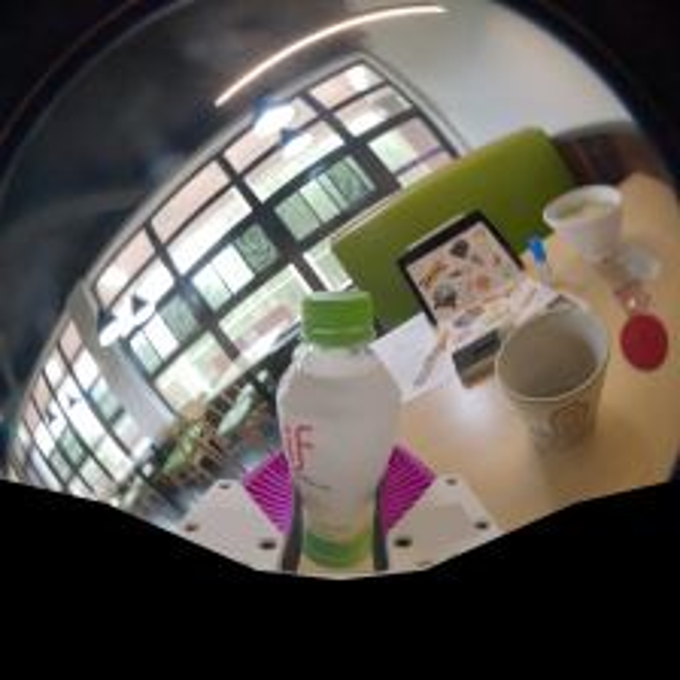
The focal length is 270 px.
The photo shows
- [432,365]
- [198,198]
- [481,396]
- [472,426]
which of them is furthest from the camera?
[198,198]

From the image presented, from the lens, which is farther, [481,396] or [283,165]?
[283,165]

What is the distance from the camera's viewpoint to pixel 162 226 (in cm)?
264.9

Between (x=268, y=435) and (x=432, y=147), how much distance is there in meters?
3.72

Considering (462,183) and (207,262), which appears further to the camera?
(207,262)

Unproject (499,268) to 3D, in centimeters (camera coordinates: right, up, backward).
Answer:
(32.5, 14.3, -45.9)

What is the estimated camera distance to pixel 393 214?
1.00 meters

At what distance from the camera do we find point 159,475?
2.56 m

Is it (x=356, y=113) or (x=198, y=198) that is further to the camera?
(x=198, y=198)

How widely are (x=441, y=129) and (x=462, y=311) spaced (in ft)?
10.15

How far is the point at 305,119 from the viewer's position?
7.616 ft

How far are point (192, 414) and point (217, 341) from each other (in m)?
1.35

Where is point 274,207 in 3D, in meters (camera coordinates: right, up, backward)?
(-0.756, 1.511, -2.742)

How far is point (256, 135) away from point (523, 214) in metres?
3.11

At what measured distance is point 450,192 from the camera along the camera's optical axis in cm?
90.6

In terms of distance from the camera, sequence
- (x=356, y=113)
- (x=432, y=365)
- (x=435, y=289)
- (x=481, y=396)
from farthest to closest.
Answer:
(x=356, y=113), (x=435, y=289), (x=432, y=365), (x=481, y=396)

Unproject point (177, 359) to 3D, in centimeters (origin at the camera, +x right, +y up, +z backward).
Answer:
(-216.3, -27.6, -305.4)

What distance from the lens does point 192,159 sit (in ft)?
7.33

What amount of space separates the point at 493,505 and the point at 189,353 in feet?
12.04

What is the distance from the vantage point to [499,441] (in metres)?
0.21

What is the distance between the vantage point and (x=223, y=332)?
121.75 inches

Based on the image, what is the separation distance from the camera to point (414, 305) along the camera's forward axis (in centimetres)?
112.1

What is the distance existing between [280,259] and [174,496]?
3295 millimetres
